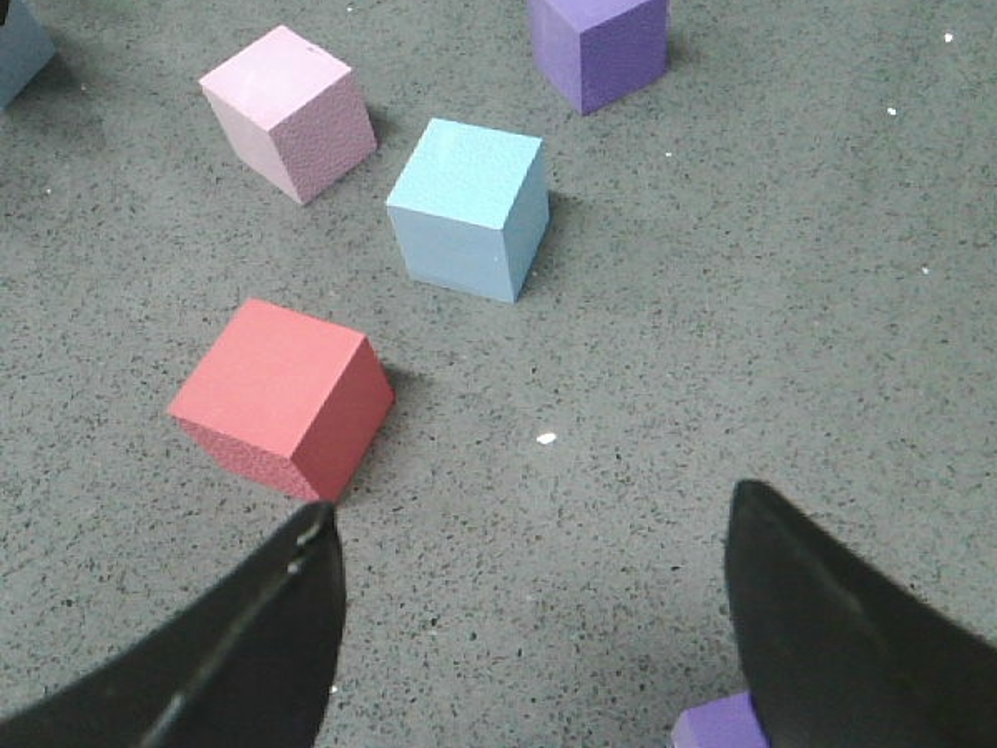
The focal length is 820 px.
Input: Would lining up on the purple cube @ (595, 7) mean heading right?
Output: yep
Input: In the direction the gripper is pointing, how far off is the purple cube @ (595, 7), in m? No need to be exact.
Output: approximately 0.39 meters
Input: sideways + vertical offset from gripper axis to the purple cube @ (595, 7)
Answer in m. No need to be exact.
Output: right 0.03 meters; up 0.08 meters
